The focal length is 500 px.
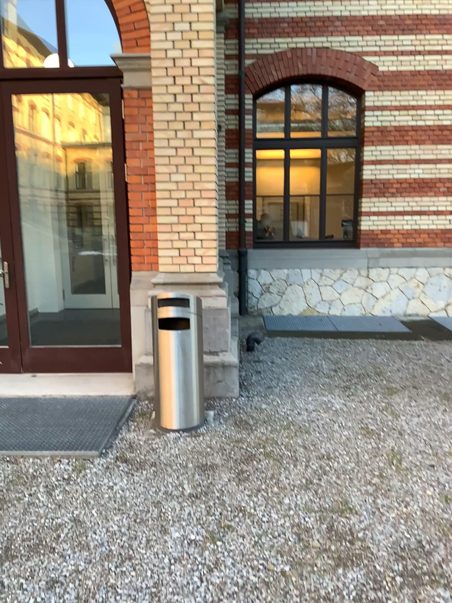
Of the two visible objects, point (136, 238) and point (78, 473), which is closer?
point (78, 473)

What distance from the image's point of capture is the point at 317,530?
254 centimetres

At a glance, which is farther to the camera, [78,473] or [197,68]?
[197,68]

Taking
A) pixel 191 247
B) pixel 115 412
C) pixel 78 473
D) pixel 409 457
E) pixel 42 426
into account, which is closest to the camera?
pixel 78 473

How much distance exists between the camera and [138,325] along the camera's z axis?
474 centimetres

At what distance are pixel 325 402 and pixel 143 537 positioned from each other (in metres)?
2.26

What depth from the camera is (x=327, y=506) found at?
274 cm

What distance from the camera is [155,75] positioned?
163 inches

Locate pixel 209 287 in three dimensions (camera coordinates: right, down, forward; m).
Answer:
(-0.13, -0.06, 4.32)

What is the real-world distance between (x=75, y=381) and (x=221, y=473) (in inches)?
87.4

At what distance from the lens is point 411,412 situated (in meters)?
4.07

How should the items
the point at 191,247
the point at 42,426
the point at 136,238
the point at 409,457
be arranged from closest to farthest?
the point at 409,457, the point at 42,426, the point at 191,247, the point at 136,238

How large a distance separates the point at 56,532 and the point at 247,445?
1.38 m

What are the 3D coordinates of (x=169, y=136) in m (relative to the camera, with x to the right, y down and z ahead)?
(-0.47, -1.33, 4.20)

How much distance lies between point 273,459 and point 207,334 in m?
1.36

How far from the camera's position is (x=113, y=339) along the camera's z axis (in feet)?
16.4

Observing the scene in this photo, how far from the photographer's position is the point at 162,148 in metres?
4.22

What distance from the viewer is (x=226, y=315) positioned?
4.34 m

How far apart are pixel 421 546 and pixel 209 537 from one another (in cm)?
103

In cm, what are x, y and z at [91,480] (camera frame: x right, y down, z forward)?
(-81, 112, 301)

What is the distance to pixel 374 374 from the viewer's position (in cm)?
493

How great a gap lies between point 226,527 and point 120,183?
10.4 ft
